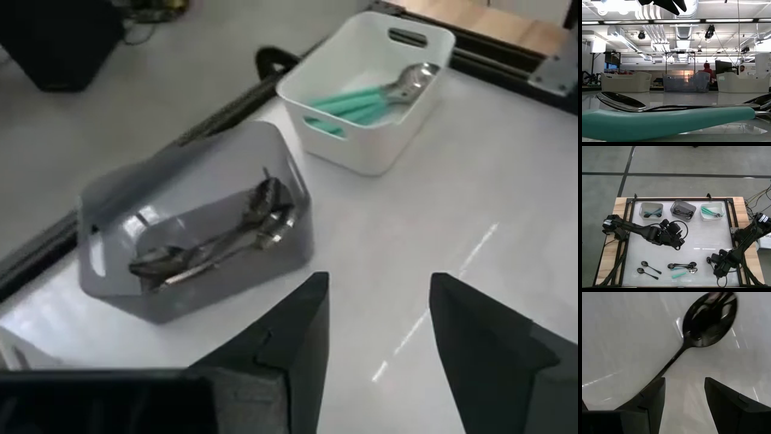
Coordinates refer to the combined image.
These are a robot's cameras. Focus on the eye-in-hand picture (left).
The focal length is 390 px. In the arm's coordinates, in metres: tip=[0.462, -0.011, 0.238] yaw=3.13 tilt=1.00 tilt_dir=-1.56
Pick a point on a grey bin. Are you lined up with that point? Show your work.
Grey bin: pixel (114, 206)
Where the gripper would land if lowered straight down: (372, 431)
Error right in the picture ≈ -0.269 m
Error up in the picture ≈ 0.211 m
Picture right, in the arm's axes = (cos(yaw), sin(yaw)) = (cos(3.13), sin(3.13)) = (-1.000, 0.012)
Picture up, in the arm's axes = (-sin(yaw), cos(yaw)) = (-0.012, -1.000)
Move = error right × picture right + error up × picture up = -0.269 × (-1.000, 0.012) + 0.211 × (-0.012, -1.000) = (0.266, -0.214) m
Target = tip + move = (0.462, -0.011) + (0.266, -0.214) = (0.728, -0.225) m
Distance to move = √(0.266² + (-0.214)²) = 0.341 m
Lined up (within 0.02 m)? 0.341 ≥ 0.02, so no
